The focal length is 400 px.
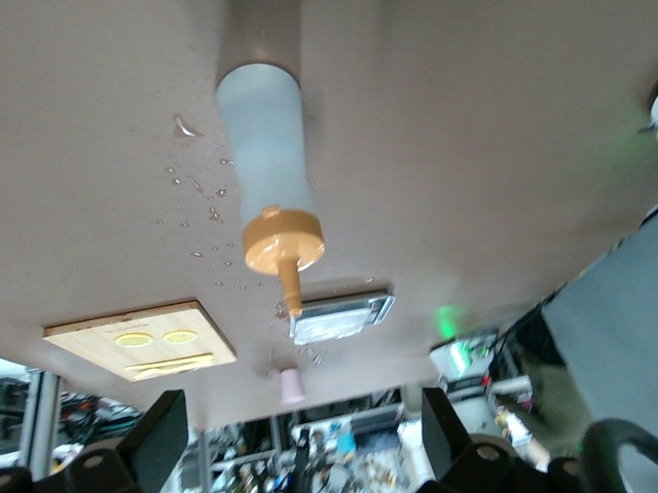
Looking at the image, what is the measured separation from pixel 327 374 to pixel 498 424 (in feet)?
1.765

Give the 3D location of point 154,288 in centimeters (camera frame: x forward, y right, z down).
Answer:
(58.6, -26.1, 5.9)

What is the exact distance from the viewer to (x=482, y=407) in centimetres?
117.7

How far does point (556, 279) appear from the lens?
95.8 centimetres

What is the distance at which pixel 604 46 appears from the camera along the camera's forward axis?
368mm

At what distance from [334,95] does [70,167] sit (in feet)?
0.824

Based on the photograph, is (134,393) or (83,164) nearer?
(83,164)

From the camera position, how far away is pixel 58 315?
1.960 feet

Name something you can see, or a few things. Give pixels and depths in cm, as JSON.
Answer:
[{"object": "bottle", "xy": [269, 175], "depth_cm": 26.7}]

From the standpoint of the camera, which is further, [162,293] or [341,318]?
[341,318]

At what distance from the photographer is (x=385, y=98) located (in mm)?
369

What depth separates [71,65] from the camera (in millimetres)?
283

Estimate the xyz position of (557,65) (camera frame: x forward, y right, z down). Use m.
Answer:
(0.377, 0.216, -0.175)

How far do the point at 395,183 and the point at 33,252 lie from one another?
17.00 inches

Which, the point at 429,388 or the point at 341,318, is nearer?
the point at 429,388

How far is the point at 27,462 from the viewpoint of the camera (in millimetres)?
665

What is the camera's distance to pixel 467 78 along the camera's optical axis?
0.368 meters

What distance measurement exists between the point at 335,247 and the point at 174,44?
0.362 metres
